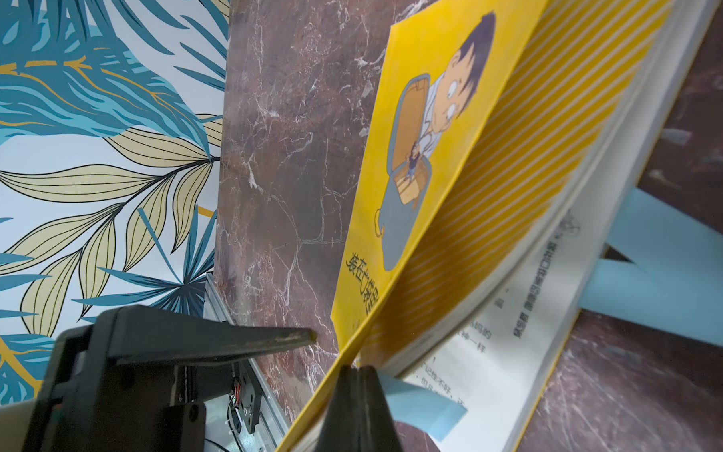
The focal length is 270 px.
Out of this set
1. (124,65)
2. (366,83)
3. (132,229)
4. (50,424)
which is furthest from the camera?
(132,229)

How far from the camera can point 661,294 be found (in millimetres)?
97

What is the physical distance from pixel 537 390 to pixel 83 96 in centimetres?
75.2

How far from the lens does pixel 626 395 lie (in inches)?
4.07

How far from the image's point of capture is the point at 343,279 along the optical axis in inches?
9.32

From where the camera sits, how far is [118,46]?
19.64 inches

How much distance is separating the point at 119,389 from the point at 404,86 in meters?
0.20

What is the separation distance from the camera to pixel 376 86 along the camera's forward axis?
0.21 m

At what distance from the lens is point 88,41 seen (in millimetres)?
474

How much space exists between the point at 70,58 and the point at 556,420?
77.8cm

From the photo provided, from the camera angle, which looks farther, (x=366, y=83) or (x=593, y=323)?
(x=366, y=83)

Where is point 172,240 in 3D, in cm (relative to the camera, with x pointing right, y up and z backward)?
(-44.4, -3.2, -62.1)

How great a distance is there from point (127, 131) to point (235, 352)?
632mm

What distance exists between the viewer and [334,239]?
0.827ft

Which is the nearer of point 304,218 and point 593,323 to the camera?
point 593,323

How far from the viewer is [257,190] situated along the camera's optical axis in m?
0.41

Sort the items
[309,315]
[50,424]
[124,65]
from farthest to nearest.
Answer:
[124,65] → [309,315] → [50,424]

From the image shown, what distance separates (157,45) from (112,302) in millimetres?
514

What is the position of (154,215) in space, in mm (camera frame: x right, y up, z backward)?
(-461, 22, -590)

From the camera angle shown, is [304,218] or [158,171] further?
[158,171]

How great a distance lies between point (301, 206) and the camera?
0.30 metres

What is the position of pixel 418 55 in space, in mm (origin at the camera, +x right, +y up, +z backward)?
(35, 99, -168)

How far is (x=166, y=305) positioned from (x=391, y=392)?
0.73m
